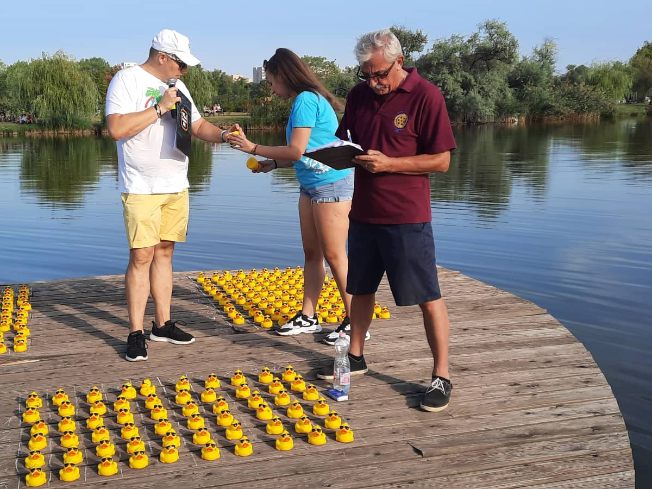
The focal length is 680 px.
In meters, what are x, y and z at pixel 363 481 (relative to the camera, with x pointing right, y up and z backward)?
(0.16, -1.07, -3.10)

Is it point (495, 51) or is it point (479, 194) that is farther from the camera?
point (495, 51)

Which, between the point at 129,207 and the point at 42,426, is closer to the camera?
the point at 42,426

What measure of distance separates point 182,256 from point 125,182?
6.51 m

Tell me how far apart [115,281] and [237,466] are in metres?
3.74

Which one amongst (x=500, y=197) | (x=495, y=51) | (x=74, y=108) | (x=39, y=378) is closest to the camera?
(x=39, y=378)

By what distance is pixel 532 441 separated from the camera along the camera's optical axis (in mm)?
3601

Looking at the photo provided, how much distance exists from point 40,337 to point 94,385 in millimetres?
1079

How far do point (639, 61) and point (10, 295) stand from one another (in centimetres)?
7660

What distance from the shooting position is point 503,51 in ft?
170

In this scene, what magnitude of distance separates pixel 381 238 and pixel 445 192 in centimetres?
1439

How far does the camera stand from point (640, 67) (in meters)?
70.6

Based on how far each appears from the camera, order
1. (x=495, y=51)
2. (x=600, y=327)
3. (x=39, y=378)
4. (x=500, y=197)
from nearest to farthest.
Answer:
(x=39, y=378) < (x=600, y=327) < (x=500, y=197) < (x=495, y=51)

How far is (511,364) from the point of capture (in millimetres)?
4553

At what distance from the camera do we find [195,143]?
127 feet

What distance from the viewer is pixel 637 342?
23.4 ft

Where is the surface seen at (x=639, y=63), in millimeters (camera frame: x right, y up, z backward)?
(30842, 17967, -71471)

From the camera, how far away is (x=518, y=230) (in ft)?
41.8

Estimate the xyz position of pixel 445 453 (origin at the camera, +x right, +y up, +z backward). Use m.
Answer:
(0.57, -1.02, -3.39)

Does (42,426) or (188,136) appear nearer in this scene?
(42,426)

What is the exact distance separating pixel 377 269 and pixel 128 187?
168cm

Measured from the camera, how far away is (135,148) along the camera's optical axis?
167 inches

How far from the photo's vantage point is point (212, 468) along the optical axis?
3102 mm
